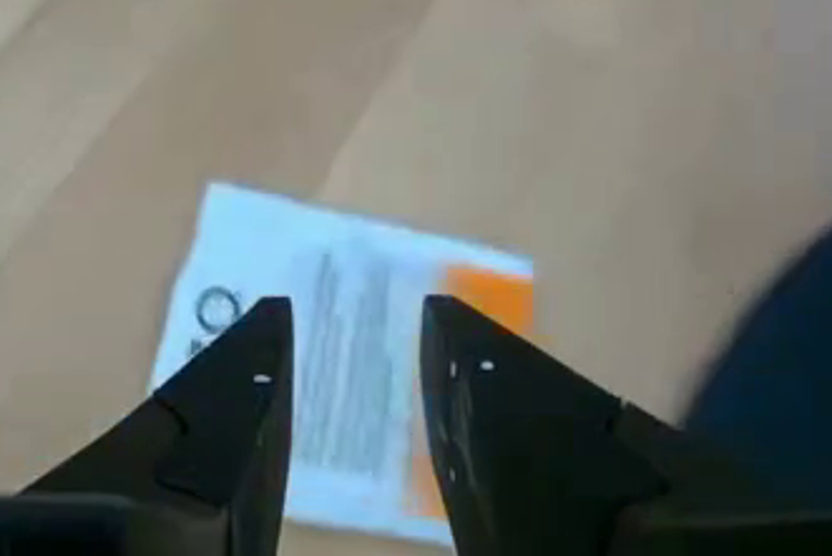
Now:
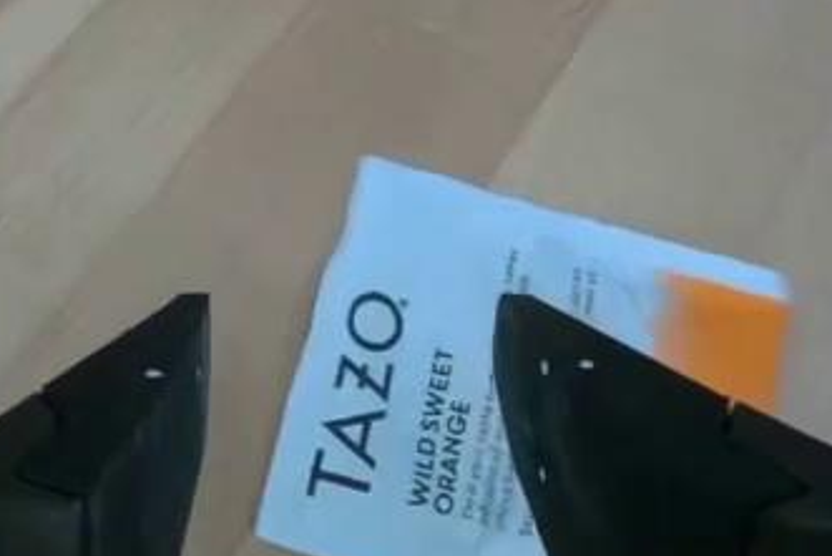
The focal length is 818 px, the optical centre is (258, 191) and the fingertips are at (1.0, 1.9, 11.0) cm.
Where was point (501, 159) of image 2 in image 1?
[321, 180]
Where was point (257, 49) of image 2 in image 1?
[117, 98]
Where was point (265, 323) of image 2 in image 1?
[127, 317]
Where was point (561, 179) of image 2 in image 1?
[362, 193]
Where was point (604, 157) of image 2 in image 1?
[397, 175]
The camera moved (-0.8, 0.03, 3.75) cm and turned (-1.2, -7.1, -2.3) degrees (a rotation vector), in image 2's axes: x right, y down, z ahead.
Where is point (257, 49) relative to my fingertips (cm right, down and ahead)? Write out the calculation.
Match in image 1: (117, 98)
Lens distortion: small
Corrected for the turn = (117, 98) rotated by (1.2, 7.1, 2.3) degrees = (224, 78)
Shift in x = 224 - 257 = -33 px
Pixels from centre = 224 - 258 = -34 px
Depth = (focal length × move right - pixels from centre × move ahead) / shift = (818 × (-0.8) - (-34) × 3.75) / (-33) = (-654.4 - (-127.5)) / (-33) = -526.9 / (-33) = 16.0 cm
Right of the camera = (x - centre x) × depth / focal length = (257 - 258) × 16.0 / 818 = 0.0 cm
Down from the camera = (y - centre y) × depth / focal length = (49 - 191) × 16.0 / 818 = -2.8 cm
From the fingertips = (right, down, depth) - fingertips = (0.0, -2.8, 16.0) - (1.0, 1.9, 11.0) = (-1.0, -4.7, 5.0) cm
Would closing now pinch that exact spot? no
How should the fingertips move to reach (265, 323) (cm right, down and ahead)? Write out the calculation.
Match in image 1: (127, 317)
Lens distortion: small
Corrected for the turn = (127, 317) rotated by (1.2, 7.1, 2.3) degrees = (225, 295)
Shift in x = 225 - 265 = -40 px
Pixels from centre = 225 - 258 = -33 px
Depth = (focal length × move right - pixels from centre × move ahead) / shift = (818 × (-0.8) - (-33) × 3.75) / (-40) = (-654.4 - (-123.75)) / (-40) = -530.65 / (-40) = 13.3 cm
Right of the camera = (x - centre x) × depth / focal length = (265 - 258) × 13.3 / 818 = 0.1 cm
Down from the camera = (y - centre y) × depth / focal length = (323 - 191) × 13.3 / 818 = 2.1 cm
From the fingertips = (right, down, depth) - fingertips = (0.1, 2.1, 13.3) - (1.0, 1.9, 11.0) = (-0.9, 0.2, 2.3) cm
Would closing now pinch that exact spot? no
